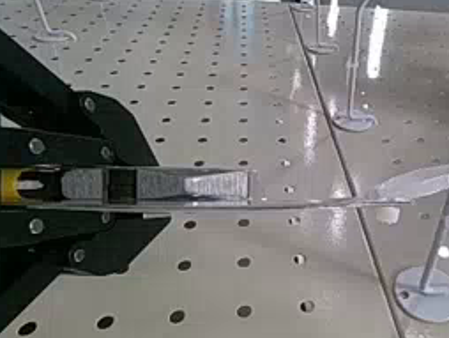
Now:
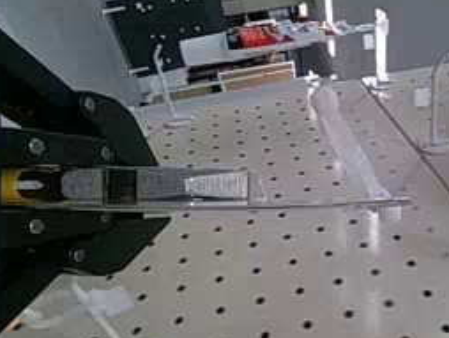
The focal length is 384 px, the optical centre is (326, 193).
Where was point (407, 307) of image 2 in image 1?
[219, 124]
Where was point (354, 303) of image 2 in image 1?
[175, 115]
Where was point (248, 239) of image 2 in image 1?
[111, 69]
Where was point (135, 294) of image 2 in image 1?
out of view
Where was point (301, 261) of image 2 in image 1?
[149, 87]
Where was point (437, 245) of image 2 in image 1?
[275, 98]
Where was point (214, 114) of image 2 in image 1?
out of view
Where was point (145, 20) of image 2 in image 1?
out of view
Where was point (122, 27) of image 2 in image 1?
out of view
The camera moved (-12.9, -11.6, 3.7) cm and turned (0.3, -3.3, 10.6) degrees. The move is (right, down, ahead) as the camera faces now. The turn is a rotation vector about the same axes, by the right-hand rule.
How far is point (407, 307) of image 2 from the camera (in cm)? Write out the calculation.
Match in image 1: (219, 124)
Lens distortion: small
Without the rotation = (219, 124) rotated by (-0.3, 3.3, -10.6) degrees = (232, 146)
Shift in x = 232 - 407 = -175 px
Pixels from centre = 232 - 326 = -94 px
Depth = (focal length · move right - pixels from centre · move ahead) / shift = (384 · (-12.9) - (-94) · 3.7) / (-175) = (-4953.6 - (-347.8)) / (-175) = -4605.8 / (-175) = 26.3 cm
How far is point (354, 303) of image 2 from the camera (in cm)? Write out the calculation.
Match in image 1: (175, 115)
Lens distortion: small
Without the rotation = (175, 115) rotated by (-0.3, 3.3, -10.6) degrees = (189, 145)
Shift in x = 189 - 354 = -165 px
Pixels from centre = 189 - 326 = -137 px
Depth = (focal length · move right - pixels from centre · move ahead) / shift = (384 · (-12.9) - (-137) · 3.7) / (-165) = (-4953.6 - (-506.9)) / (-165) = -4446.7 / (-165) = 26.9 cm
